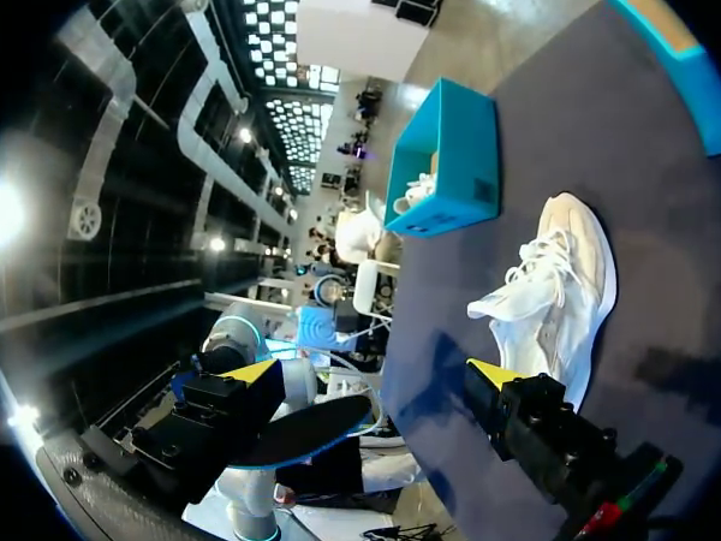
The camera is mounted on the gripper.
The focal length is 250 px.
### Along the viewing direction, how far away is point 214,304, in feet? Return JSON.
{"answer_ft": 20.4}

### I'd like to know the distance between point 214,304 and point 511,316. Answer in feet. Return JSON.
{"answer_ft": 24.4}

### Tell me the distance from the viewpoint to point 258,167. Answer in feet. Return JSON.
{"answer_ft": 24.4}

